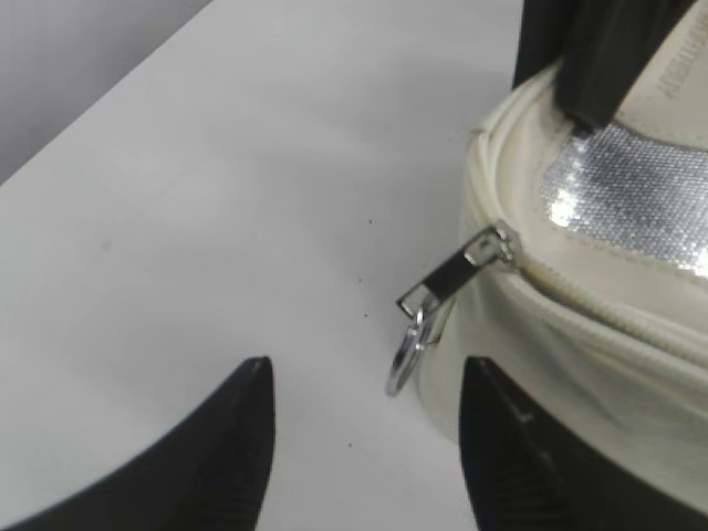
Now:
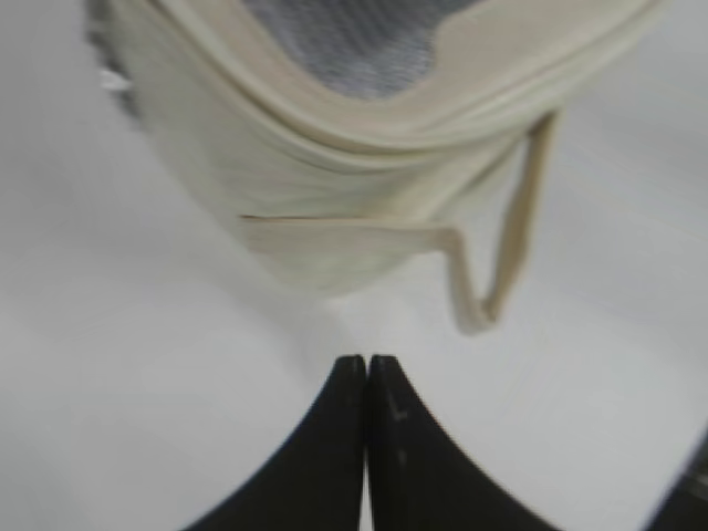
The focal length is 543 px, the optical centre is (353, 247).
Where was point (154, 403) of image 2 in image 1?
out of view
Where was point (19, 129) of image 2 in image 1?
[298, 457]
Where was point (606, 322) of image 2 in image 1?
out of view
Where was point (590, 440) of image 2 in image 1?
out of view
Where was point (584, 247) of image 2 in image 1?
out of view
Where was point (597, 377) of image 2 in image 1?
out of view
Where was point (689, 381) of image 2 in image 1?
out of view
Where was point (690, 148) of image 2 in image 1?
out of view
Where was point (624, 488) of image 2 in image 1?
out of view
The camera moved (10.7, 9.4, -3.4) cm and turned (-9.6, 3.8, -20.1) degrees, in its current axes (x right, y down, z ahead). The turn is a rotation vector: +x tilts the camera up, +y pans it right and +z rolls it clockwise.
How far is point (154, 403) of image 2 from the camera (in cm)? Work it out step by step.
In image 1: out of view, so can't triangulate
Depth ≈ 23.7 cm
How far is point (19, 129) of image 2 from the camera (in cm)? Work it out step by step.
In image 1: (298, 457)
Lens distortion: small
With the camera's turn undone = (298, 457) rotated by (9.6, -3.8, 20.1) degrees = (214, 325)
Shift in y = 325 - 129 = 196 px
Pixels from centre = 325 - 247 = 78 px
Depth = (focal length · move down - pixels from centre · move ahead) / shift = (543 · 9.4 - 78 · (-3.4)) / 196 = (5104.2 - (-265.2)) / 196 = 5369.4 / 196 = 27.4 cm
